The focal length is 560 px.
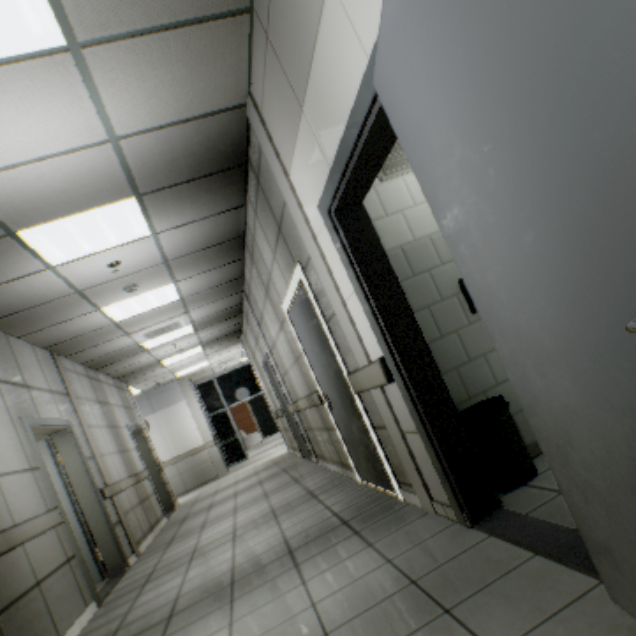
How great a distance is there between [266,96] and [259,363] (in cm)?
987

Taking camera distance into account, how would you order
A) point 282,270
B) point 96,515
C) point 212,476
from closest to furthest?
point 282,270 → point 96,515 → point 212,476

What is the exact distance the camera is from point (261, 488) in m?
10.0

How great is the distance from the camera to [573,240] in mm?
1110

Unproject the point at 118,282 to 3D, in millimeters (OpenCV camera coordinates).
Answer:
(-2313, -416, 7159)

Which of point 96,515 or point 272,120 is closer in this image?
point 272,120

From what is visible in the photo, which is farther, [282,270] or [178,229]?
[178,229]

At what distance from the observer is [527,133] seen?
112 centimetres

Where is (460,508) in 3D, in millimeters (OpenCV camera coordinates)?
(865, 1139, 3268)

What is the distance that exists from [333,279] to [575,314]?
2846 millimetres

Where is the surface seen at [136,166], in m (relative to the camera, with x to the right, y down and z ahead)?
(-1.37, -1.18, 4.65)

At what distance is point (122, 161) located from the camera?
452cm

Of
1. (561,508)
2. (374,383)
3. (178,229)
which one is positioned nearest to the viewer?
(561,508)

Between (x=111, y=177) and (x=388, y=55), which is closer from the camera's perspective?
(x=388, y=55)

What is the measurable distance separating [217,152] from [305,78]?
2042 mm

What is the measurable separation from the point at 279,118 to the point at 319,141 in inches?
28.8

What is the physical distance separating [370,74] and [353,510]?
13.1ft

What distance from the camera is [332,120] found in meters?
2.89

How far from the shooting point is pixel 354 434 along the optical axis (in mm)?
5566

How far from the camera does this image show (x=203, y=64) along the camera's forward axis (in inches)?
146

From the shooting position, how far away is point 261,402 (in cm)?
3473

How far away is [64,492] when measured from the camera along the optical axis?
798 centimetres

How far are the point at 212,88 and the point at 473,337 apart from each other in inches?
100
